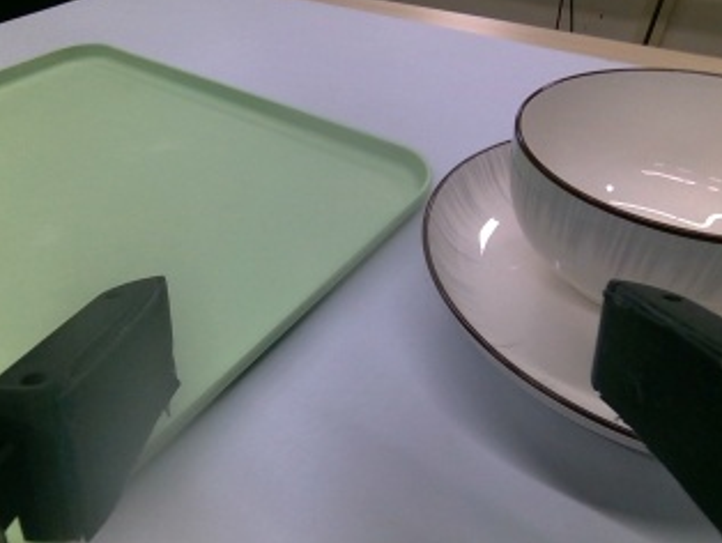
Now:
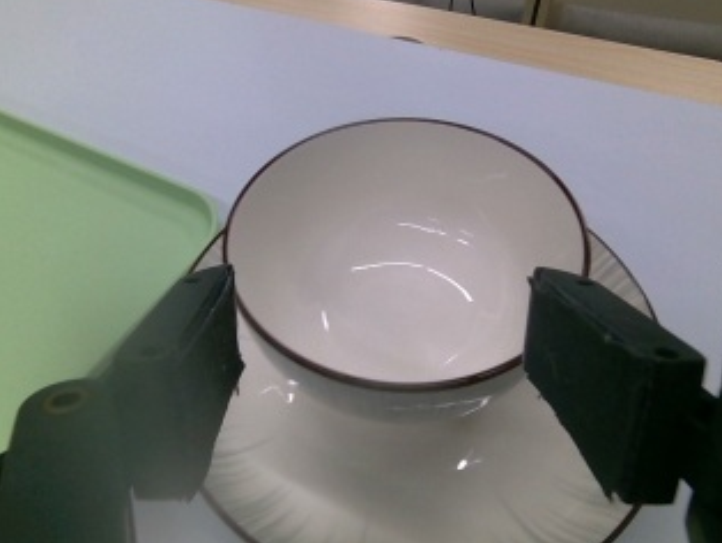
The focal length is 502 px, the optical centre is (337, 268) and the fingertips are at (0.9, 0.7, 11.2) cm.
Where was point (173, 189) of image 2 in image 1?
[377, 145]
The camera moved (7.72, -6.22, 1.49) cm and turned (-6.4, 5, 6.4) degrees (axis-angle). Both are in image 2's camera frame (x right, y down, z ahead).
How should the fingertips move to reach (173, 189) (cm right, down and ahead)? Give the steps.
Match in image 1: (377, 145)
Lens distortion: small
With the camera's turn undone = (377, 145) rotated by (6.4, -5, -6.4) degrees = (316, 83)
Parallax in x = 316 - 173 = 143 px
Pixels from centre = 316 - 337 = -21 px
Depth = (focal length * move right - pixels from centre * move ahead) / parallax = (502 * 7.72 - (-21) * 1.49) / 143 = (3875.44 - (-31.29)) / 143 = 3906.73 / 143 = 27.3 cm
Right of the camera = (x - centre x) * depth / focal length = (173 - 337) * 27.3 / 502 = -8.9 cm
Down from the camera = (y - centre y) * depth / focal length = (189 - 268) * 27.3 / 502 = -4.3 cm
Offset = (right, down, depth) - fingertips = (-8.9, -4.3, 27.3) - (0.9, 0.7, 11.2) = (-9.8, -5.0, 16.1) cm
Would closing now pinch that exact spot? no
